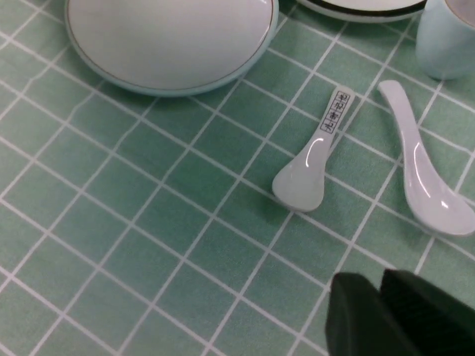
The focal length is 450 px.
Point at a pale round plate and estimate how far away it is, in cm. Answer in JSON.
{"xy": [169, 48], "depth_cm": 39.1}
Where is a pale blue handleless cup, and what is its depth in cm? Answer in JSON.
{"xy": [468, 28], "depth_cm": 31.6}
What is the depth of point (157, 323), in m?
0.315
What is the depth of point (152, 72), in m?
0.374
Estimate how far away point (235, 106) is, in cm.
38.0
